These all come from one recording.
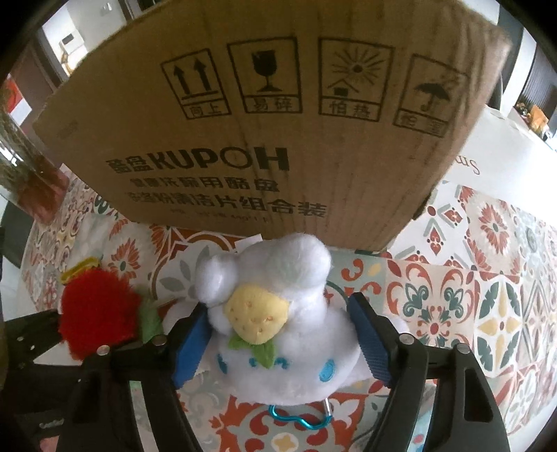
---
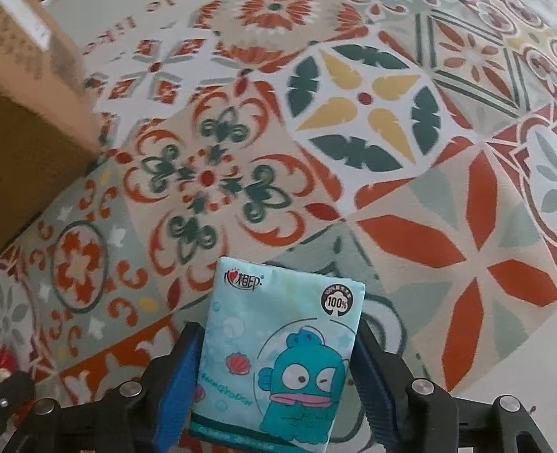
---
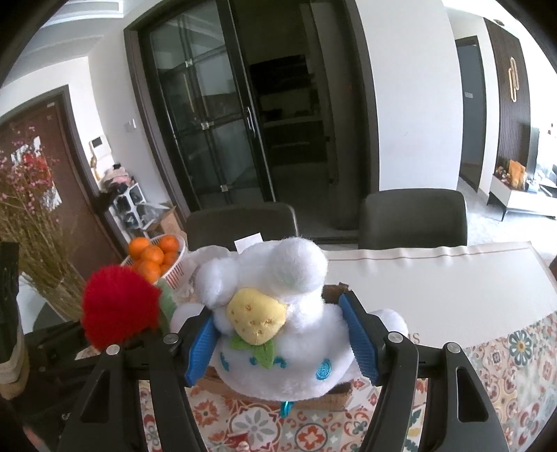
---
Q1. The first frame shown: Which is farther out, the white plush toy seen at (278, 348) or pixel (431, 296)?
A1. pixel (431, 296)

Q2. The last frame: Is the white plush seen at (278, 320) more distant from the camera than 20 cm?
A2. No

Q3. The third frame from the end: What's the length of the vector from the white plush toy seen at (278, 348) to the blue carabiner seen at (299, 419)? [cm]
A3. 7.9

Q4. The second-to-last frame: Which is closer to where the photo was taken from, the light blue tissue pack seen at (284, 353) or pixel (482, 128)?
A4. light blue tissue pack seen at (284, 353)

